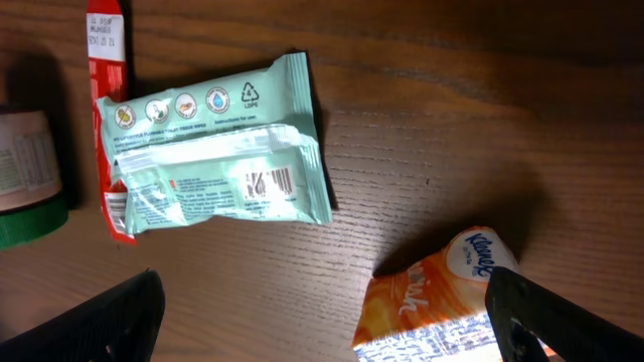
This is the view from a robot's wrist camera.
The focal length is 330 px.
Which of the orange pocket tissue pack or the barcode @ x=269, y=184 has the larger y coordinate if y increases downward in the image?
A: the barcode
B: the orange pocket tissue pack
Answer: B
Suppose a hand passes sideways just in front of the lens, blocking the orange pocket tissue pack earlier than the teal packet @ x=245, y=174. From which side, left or right, did it enter?
A: left
B: right
Answer: B
Would a gripper nudging the orange pocket tissue pack straight to the image's vertical midline push it right or left?
A: right
B: left
Answer: B
If this image were a map with north pointing down, which of the orange pocket tissue pack or the barcode would lie further north?
A: the barcode
B: the orange pocket tissue pack
Answer: B
